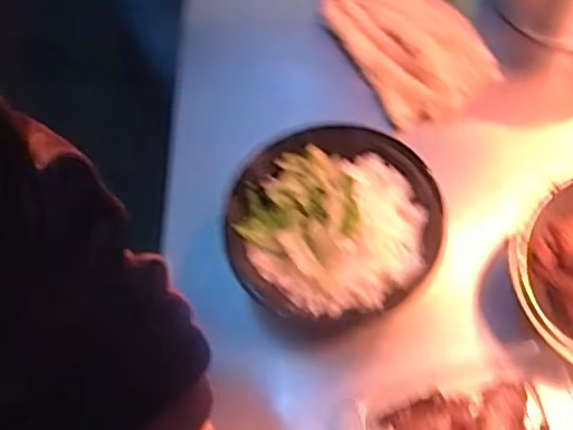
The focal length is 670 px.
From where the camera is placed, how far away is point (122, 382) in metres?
0.323

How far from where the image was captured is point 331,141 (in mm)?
570

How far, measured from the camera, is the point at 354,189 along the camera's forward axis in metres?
0.558

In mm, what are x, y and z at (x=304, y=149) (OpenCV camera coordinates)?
(19, -53, 570)

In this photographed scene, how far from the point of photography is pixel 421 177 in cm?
55.3

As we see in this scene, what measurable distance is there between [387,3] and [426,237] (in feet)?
0.841

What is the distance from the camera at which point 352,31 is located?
2.193 ft

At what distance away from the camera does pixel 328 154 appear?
0.575 m

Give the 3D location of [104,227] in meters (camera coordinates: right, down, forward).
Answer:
(-0.079, 0.007, 0.335)

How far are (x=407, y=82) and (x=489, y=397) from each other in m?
0.301

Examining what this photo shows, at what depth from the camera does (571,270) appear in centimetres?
49.6

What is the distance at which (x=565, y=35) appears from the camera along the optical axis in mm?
653

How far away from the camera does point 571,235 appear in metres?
0.511

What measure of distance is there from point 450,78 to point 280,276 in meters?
0.259

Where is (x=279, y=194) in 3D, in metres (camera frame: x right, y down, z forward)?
(-0.001, -0.015, 0.553)
